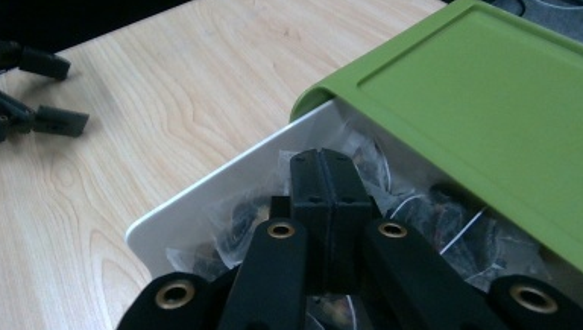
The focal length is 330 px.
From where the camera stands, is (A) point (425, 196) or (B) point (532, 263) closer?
(B) point (532, 263)

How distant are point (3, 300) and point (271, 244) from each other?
10.15 inches

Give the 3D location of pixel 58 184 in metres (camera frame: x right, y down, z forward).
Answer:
(-0.198, 0.017, 0.274)

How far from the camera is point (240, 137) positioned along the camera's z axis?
0.302 m

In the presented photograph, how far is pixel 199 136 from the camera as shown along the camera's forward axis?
303 millimetres

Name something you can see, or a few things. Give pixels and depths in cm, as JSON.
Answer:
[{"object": "box wall", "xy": [214, 190], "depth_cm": 14.9}, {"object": "lid", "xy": [488, 111], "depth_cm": 14.8}]

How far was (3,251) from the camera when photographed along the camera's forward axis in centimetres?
24.1

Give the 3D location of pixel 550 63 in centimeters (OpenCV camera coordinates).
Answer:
(13.2, -5.2, 16.9)

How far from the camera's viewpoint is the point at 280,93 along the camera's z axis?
0.334 metres

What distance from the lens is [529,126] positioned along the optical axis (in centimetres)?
14.3

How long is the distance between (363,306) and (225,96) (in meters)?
0.289

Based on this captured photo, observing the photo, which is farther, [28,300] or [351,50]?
[351,50]

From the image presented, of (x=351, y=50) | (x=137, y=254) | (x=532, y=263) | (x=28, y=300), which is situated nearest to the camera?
(x=532, y=263)

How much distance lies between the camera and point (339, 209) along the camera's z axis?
0.264 ft

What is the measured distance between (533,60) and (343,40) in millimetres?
242

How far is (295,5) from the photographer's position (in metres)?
0.430

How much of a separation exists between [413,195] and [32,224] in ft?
0.921

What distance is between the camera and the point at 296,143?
167 millimetres
